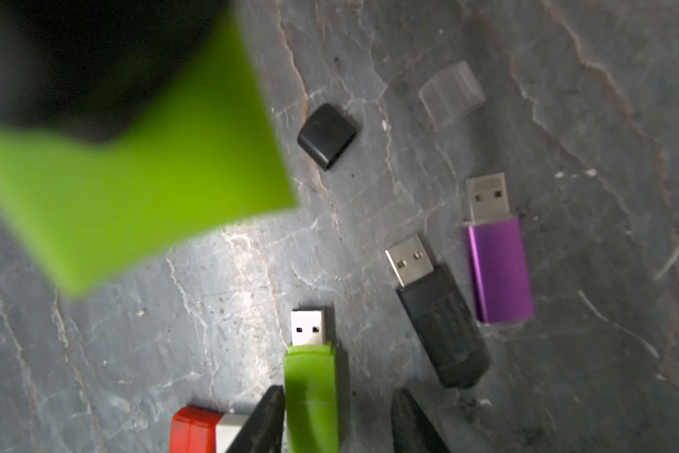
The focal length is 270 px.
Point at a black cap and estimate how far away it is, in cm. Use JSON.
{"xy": [328, 135], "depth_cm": 9.3}
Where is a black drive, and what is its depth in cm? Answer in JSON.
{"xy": [438, 312], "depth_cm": 9.1}
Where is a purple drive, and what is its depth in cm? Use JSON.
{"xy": [499, 269], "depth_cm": 8.9}
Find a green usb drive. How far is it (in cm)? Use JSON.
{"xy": [311, 400], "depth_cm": 9.3}
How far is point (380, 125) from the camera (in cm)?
9.8
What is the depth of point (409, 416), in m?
0.08
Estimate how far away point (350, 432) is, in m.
0.10
